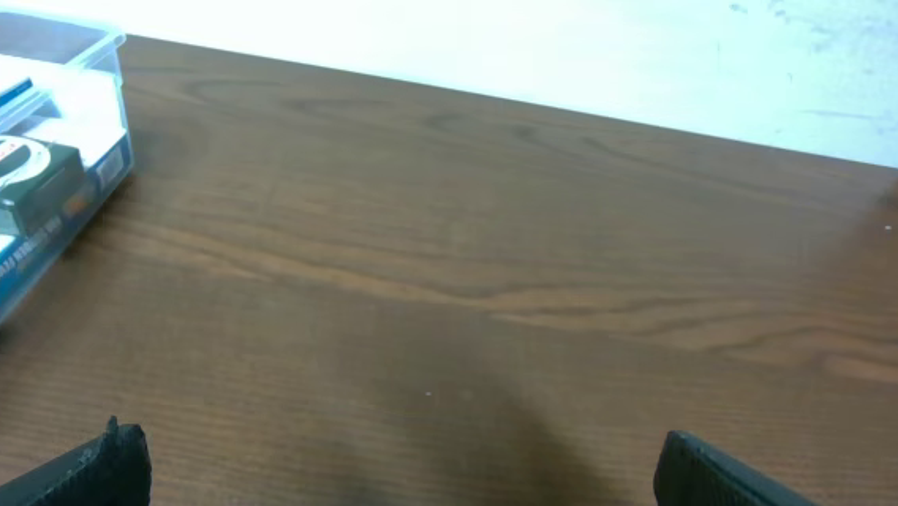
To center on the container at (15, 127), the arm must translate left.
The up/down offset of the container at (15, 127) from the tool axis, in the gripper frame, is 2.7 centimetres up.
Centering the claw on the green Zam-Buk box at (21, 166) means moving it 21.5 centimetres left and 1.2 centimetres up.
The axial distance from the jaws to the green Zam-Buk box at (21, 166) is 21.3 centimetres.
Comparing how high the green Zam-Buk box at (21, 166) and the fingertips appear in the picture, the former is higher.
